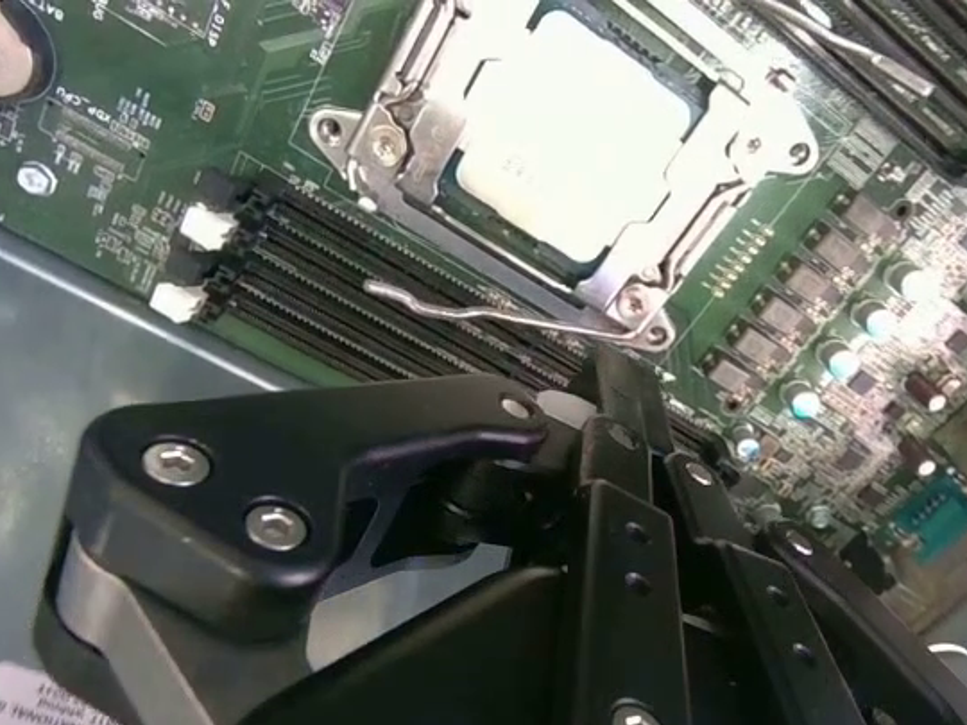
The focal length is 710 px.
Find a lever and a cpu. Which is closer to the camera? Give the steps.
Lever: at (436, 310), depth ≈ 18.5 cm
Cpu: at (564, 135), depth ≈ 15.8 cm
Depths: 15.8 < 18.5
Closer: cpu
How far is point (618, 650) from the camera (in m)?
0.071
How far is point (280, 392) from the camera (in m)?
0.087
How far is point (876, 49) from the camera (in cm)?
15.8
